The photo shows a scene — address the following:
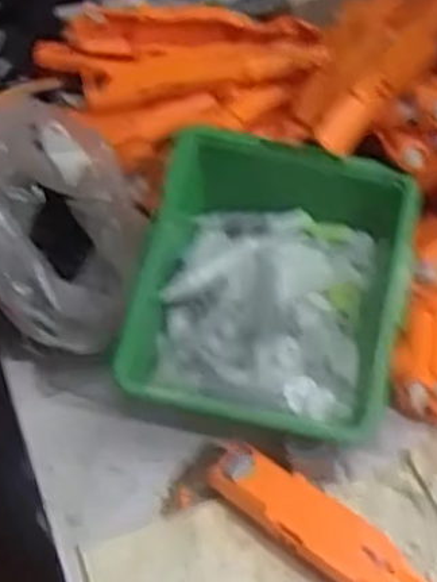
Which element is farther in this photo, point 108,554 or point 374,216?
point 374,216

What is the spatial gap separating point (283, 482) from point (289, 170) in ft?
0.451

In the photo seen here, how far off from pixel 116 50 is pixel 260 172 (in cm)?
10.9

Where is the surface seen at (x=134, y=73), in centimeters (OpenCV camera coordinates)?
(-4.1, -10.6, 47.4)

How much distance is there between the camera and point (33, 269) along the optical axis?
1.329 ft

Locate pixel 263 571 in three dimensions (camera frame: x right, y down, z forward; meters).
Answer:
(0.018, 0.112, 0.387)

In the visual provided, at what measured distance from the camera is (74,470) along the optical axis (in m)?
0.409

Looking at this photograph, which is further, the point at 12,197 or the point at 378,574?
the point at 12,197

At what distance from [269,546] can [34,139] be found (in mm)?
197

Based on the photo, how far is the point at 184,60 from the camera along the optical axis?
18.73 inches

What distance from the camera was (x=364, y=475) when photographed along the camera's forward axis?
41.2cm

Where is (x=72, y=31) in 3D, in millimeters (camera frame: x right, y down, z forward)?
(-74, -131, 491)

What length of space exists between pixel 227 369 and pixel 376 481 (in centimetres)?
8.0

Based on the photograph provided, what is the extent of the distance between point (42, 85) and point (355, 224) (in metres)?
0.180

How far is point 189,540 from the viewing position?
0.393m

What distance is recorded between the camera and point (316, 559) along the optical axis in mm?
379

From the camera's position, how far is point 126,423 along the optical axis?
1.382ft

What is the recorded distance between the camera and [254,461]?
39.5 centimetres

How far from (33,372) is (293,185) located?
0.467 feet

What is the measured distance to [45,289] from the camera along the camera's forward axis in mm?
405

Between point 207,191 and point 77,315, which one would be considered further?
point 207,191
